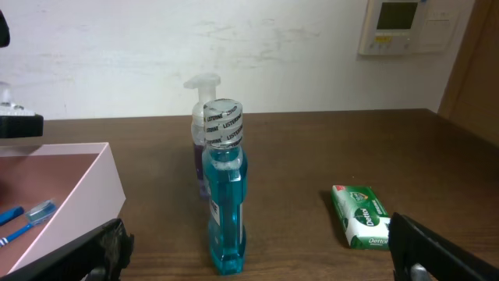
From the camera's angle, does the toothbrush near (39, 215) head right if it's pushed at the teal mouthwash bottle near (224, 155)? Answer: yes
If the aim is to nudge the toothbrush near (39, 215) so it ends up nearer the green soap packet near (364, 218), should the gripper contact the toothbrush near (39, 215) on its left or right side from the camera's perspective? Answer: left
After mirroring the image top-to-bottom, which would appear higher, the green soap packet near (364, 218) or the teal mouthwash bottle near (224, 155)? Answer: the green soap packet
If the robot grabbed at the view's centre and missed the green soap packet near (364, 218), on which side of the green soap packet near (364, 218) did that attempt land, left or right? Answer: left
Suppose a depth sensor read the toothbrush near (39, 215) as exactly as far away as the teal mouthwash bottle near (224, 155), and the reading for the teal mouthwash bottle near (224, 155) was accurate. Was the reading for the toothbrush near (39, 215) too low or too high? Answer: too low
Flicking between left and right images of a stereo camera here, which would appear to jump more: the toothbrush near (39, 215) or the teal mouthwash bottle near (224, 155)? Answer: the teal mouthwash bottle
